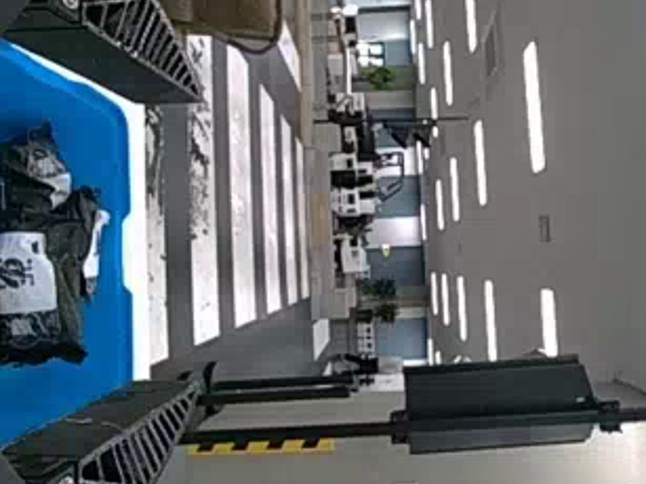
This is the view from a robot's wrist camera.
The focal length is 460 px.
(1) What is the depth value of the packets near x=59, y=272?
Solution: 15.9 in
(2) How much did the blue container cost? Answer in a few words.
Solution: Can't tell from the photo.
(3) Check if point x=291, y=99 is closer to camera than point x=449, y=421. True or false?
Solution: false
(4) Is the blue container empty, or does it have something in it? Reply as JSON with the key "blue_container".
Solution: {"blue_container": "has something in it"}
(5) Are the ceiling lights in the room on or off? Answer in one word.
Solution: On
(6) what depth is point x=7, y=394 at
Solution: 17.6 in
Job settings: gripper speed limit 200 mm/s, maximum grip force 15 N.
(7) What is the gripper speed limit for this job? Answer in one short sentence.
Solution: The gripper speed limit is 200 mm/s.
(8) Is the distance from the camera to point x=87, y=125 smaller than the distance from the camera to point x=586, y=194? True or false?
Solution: true
